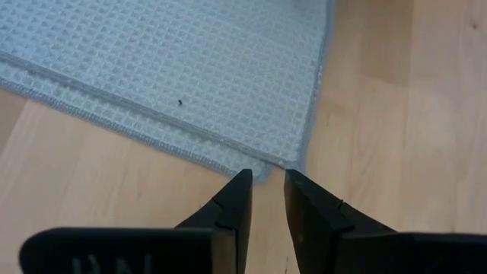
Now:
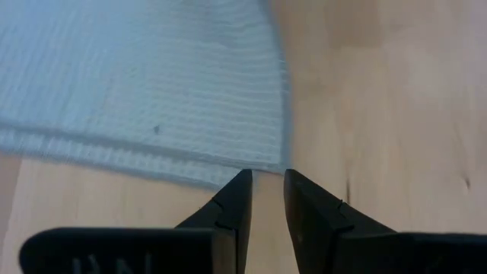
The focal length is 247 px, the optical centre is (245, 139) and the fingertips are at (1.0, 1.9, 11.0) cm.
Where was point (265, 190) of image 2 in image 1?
[275, 185]
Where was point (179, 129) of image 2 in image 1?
[204, 108]
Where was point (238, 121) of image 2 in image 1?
[263, 112]
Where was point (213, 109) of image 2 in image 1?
[241, 95]
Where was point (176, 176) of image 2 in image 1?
[193, 153]
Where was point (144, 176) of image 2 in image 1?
[158, 148]
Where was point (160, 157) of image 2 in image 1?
[178, 131]
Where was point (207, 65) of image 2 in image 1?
[242, 51]
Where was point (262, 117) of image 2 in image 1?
[287, 114]
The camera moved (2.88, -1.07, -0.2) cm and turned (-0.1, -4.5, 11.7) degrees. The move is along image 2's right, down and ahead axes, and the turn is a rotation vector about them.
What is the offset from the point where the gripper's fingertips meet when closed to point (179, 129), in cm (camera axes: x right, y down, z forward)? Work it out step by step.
Same point in image 1: (204, 108)
Lens distortion: small
Without the rotation = (204, 108) rotated by (0.1, 4.5, -11.7) degrees = (218, 115)
Parallax in x = 218 − 179 = 39 px
Pixels from centre = 218 − 245 = -27 px
Depth = (focal length × move right − pixels from centre × move ahead) / parallax = (247 × 2.88 − (-27) × (-0.2)) / 39 = (711.36 − 5.4) / 39 = 705.96 / 39 = 18.1 cm
Right of the camera = (x − centre x) × depth / focal length = (179 − 245) × 18.1 / 247 = -4.8 cm
Down from the camera = (y − centre y) × depth / focal length = (129 − 139) × 18.1 / 247 = -0.7 cm
Offset = (right, down, depth) − fingertips = (-4.8, -0.7, 18.1) − (1.0, 1.9, 11.0) = (-5.8, -2.6, 7.1) cm
Would the fingertips close on that exact spot? no
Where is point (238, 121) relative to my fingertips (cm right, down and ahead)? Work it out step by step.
Same point in image 1: (263, 112)
Lens distortion: small
Without the rotation = (263, 112) rotated by (0.1, 4.5, -11.7) degrees = (277, 106)
Parallax in x = 277 − 238 = 39 px
Pixels from centre = 277 − 245 = 32 px
Depth = (focal length × move right − pixels from centre × move ahead) / parallax = (247 × 2.88 − 32 × (-0.2)) / 39 = (711.36 − (-6.4)) / 39 = 717.76 / 39 = 18.4 cm
Right of the camera = (x − centre x) × depth / focal length = (238 − 245) × 18.4 / 247 = -0.5 cm
Down from the camera = (y − centre y) × depth / focal length = (121 − 139) × 18.4 / 247 = -1.3 cm
Offset = (right, down, depth) − fingertips = (-0.5, -1.3, 18.4) − (1.0, 1.9, 11.0) = (-1.5, -3.2, 7.4) cm
Would the fingertips close on that exact spot? no
